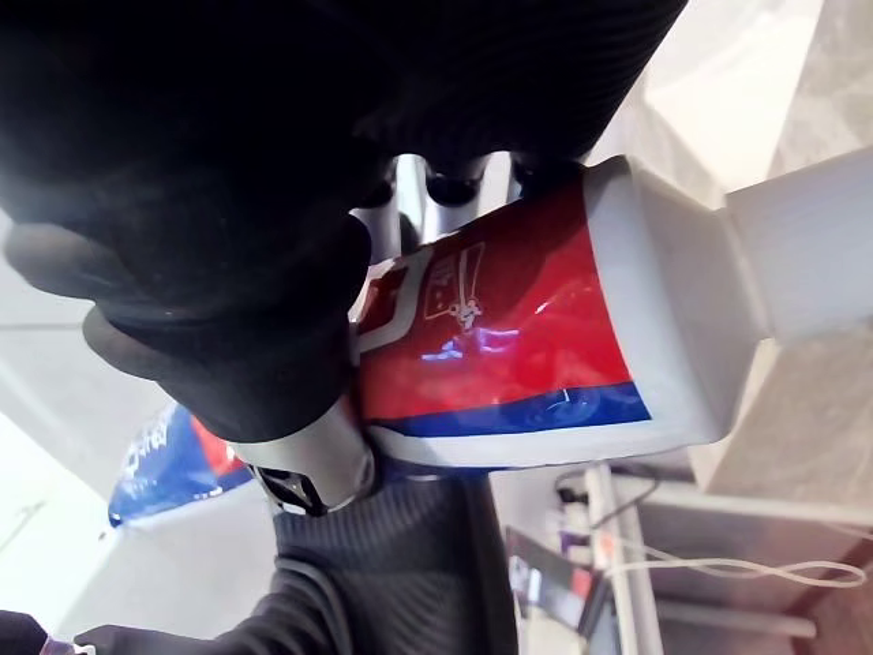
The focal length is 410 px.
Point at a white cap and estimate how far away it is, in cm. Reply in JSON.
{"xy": [804, 246], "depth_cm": 6.8}
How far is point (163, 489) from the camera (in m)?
0.141
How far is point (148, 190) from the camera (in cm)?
4.3
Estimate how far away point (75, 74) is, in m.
0.036
